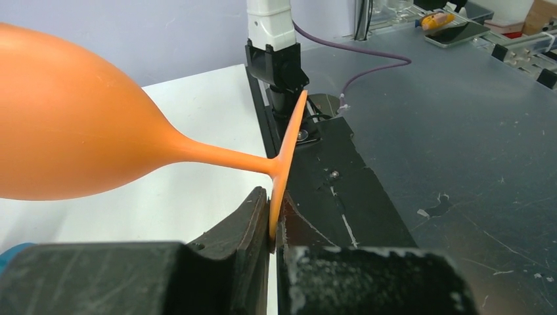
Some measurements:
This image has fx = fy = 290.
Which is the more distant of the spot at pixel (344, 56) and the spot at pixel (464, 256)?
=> spot at pixel (344, 56)
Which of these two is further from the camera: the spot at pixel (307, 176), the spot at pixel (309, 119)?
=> spot at pixel (309, 119)
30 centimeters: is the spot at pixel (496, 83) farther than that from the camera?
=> Yes
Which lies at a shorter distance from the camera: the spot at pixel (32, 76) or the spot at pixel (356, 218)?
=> spot at pixel (32, 76)
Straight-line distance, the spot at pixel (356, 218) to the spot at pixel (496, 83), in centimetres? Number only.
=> 42.5
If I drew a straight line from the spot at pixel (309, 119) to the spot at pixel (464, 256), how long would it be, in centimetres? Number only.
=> 31.8
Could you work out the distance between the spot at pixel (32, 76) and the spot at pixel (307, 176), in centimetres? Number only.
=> 36.4
